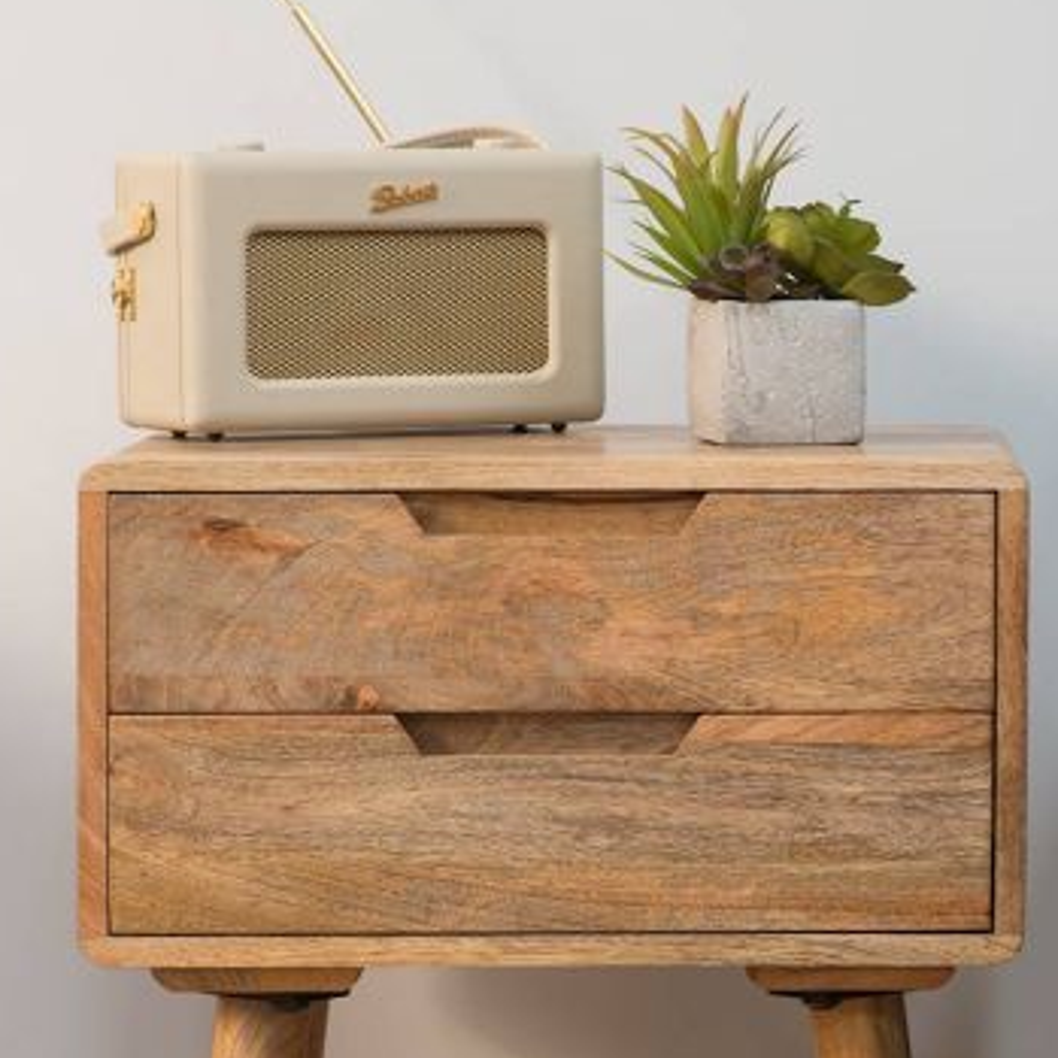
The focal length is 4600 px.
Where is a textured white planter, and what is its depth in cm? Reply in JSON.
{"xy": [777, 371], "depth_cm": 239.3}
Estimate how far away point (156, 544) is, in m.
2.27
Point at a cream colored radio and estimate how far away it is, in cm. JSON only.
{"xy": [359, 286], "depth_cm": 239.6}
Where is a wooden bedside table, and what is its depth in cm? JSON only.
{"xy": [544, 829], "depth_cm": 228.8}
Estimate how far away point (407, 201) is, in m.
2.38
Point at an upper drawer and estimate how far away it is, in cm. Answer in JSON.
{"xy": [550, 601], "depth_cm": 227.9}
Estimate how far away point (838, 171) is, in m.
2.69
